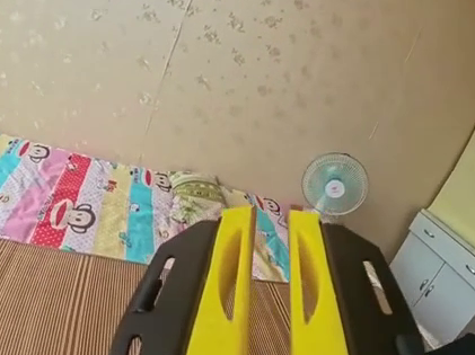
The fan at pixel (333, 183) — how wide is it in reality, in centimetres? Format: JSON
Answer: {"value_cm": 49.5}
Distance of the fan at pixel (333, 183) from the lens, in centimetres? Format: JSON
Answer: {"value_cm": 229.2}
